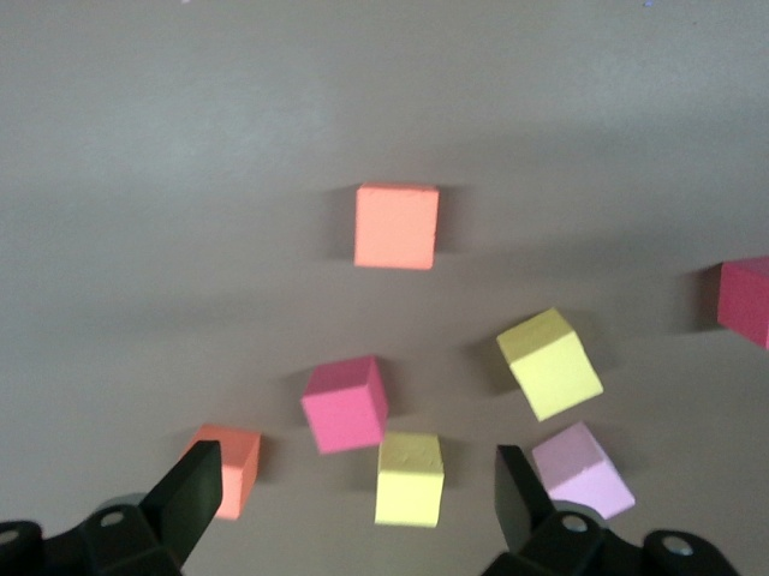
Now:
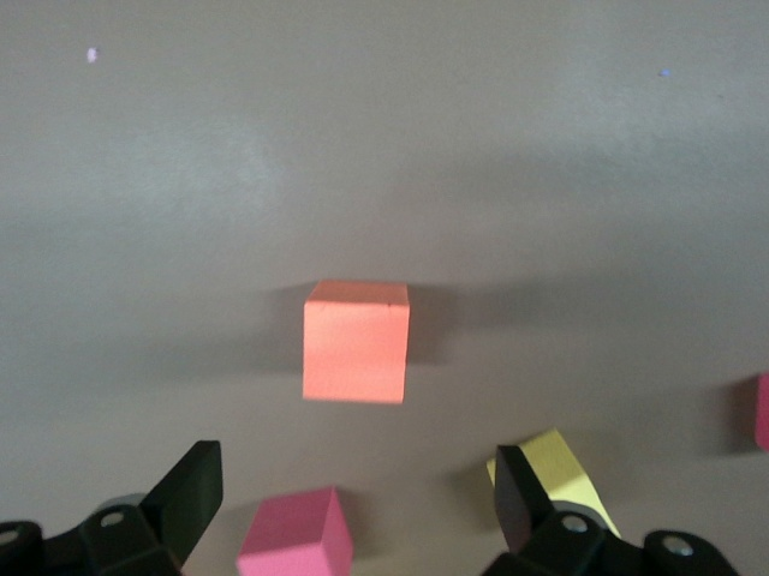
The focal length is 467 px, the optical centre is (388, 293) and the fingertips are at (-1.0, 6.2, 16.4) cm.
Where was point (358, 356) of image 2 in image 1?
[398, 231]
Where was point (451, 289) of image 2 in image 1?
[469, 190]
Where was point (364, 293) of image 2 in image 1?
[403, 186]
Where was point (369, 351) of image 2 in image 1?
[407, 227]
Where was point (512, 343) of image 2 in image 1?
[519, 236]
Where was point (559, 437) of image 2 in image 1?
[556, 312]
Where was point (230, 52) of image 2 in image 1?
out of view
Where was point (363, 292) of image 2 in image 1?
[402, 186]
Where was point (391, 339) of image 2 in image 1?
[423, 217]
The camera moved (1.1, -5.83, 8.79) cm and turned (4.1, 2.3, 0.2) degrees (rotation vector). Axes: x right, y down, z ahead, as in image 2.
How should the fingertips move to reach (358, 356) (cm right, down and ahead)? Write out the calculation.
In image 1: (398, 231)
Lens distortion: small
Without the rotation = (398, 231) rotated by (-4.1, -2.3, -0.2) degrees = (379, 265)
Disparity in y = 265 - 356 = -91 px
Pixels from centre = 265 - 293 = -28 px
Depth = (focal length * move down - pixels from centre * move ahead) / disparity = (467 * (-5.83) - (-28) * 8.79) / (-91) = (-2722.61 - (-246.12)) / (-91) = -2476.49 / (-91) = 27.2 cm
Right of the camera = (x - centre x) * depth / focal length = (358 - 388) * 27.2 / 467 = -1.7 cm
Down from the camera = (y - centre y) * depth / focal length = (356 - 293) * 27.2 / 467 = 3.7 cm
Offset = (right, down, depth) - fingertips = (-1.7, 3.7, 27.2) - (-1.0, 6.2, 16.4) = (-0.7, -2.5, 10.8) cm
Between the fingers? no
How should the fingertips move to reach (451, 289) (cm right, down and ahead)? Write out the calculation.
In image 1: (469, 190)
Lens distortion: small
Without the rotation = (469, 190) rotated by (-4.1, -2.3, -0.2) degrees = (449, 225)
Disparity in y = 225 - 289 = -64 px
Pixels from centre = 225 - 293 = -68 px
Depth = (focal length * move down - pixels from centre * move ahead) / disparity = (467 * (-5.83) - (-68) * 8.79) / (-64) = (-2722.61 - (-597.72)) / (-64) = -2124.89 / (-64) = 33.2 cm
Right of the camera = (x - centre x) * depth / focal length = (451 - 388) * 33.2 / 467 = 4.5 cm
Down from the camera = (y - centre y) * depth / focal length = (289 - 293) * 33.2 / 467 = -0.3 cm
Offset = (right, down, depth) - fingertips = (4.5, -0.3, 33.2) - (-1.0, 6.2, 16.4) = (5.5, -6.5, 16.8) cm
Between the fingers? no
